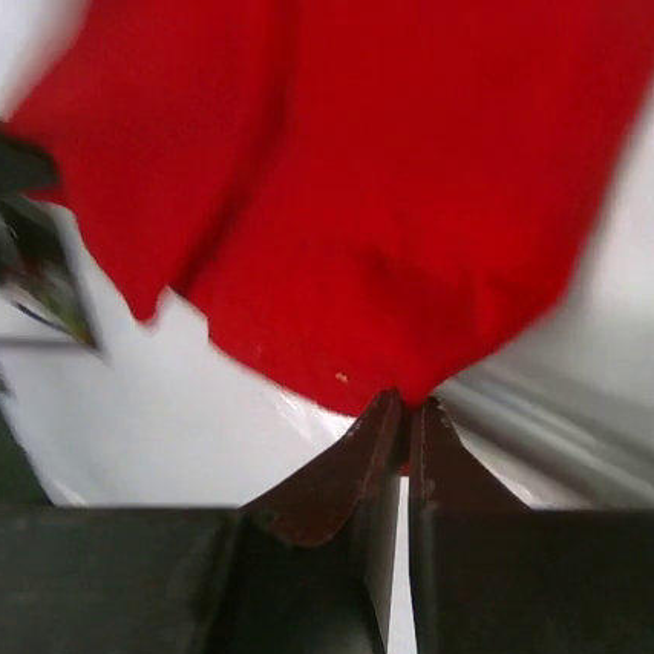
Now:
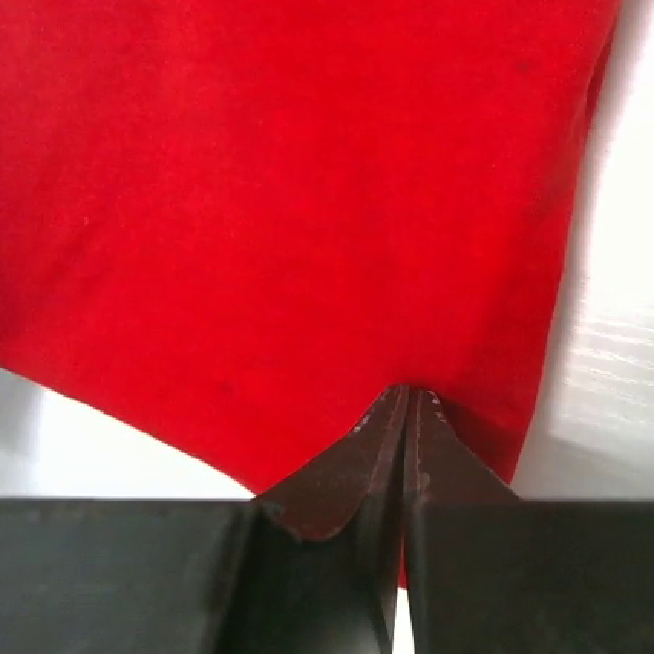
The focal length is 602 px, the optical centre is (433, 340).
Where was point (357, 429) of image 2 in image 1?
on the gripper
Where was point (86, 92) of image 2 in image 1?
out of view
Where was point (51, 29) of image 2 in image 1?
out of view
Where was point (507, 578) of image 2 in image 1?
on the gripper
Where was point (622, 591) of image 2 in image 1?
on the gripper
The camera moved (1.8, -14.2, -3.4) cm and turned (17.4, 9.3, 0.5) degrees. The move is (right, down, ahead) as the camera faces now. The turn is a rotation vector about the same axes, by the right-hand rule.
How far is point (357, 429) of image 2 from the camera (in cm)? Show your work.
Match in image 1: it moves with the camera, so can't triangulate
Depth by eye: about 11.6 cm
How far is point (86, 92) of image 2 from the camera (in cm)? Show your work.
Match in image 1: out of view, so can't triangulate
Depth by eye: about 18.8 cm
